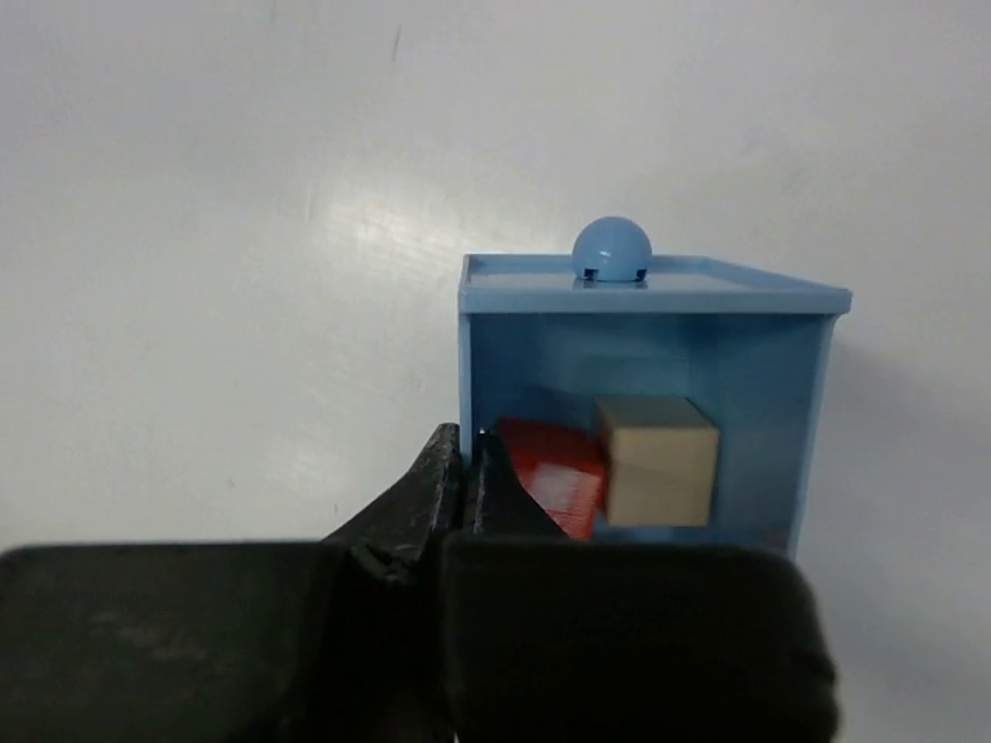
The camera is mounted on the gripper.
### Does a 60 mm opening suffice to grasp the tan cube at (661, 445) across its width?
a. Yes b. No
a

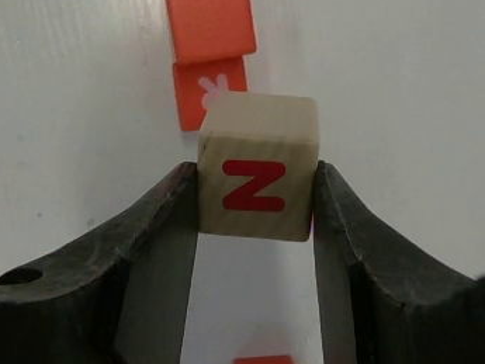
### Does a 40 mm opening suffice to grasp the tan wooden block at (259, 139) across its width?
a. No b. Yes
b

